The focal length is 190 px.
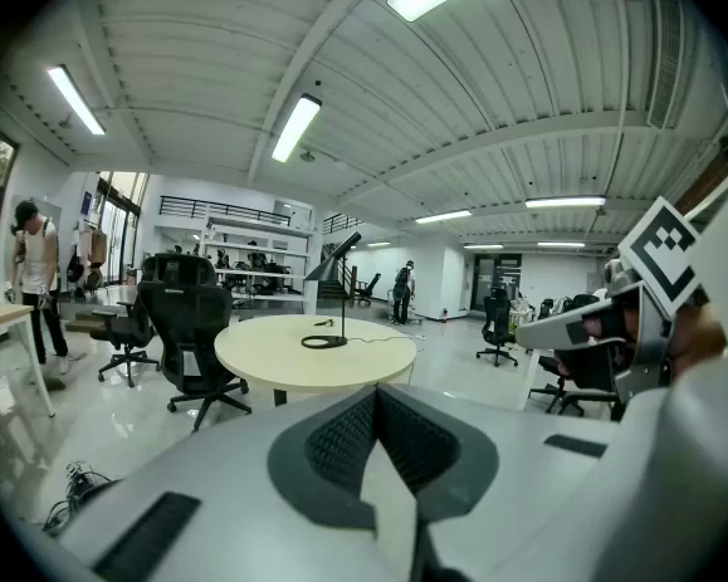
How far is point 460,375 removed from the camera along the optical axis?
223.8 centimetres

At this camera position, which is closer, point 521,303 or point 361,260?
point 521,303

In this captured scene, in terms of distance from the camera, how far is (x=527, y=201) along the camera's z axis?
221.2 cm

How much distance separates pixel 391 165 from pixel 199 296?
120.42 inches

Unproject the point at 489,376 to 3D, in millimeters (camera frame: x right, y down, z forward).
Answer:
(1712, 1185, 2174)

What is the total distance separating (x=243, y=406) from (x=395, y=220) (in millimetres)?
5479

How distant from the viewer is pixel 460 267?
19.528 feet

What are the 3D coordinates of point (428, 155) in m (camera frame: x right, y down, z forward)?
(0.870, -1.897, 2.225)

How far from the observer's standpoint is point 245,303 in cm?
347.3

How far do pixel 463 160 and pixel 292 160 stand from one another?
266.5 cm

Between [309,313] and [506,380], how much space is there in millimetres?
3670

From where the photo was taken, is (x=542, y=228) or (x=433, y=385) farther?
(x=542, y=228)

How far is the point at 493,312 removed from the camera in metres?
2.58

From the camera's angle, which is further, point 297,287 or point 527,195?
point 297,287

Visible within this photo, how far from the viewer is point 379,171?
293.4cm

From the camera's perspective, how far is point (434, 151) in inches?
84.26

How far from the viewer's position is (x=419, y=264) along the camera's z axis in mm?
5877

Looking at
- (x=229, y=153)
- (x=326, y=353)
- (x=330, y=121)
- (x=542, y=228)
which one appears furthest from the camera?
(x=542, y=228)

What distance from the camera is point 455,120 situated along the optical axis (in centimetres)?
152.8

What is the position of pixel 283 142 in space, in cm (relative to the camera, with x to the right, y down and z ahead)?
(-94.2, -169.6, 177.7)

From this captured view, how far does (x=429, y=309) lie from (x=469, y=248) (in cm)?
260.4

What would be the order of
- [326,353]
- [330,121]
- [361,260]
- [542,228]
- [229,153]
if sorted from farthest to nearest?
[361,260]
[542,228]
[229,153]
[330,121]
[326,353]

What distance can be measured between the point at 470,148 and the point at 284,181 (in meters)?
3.42
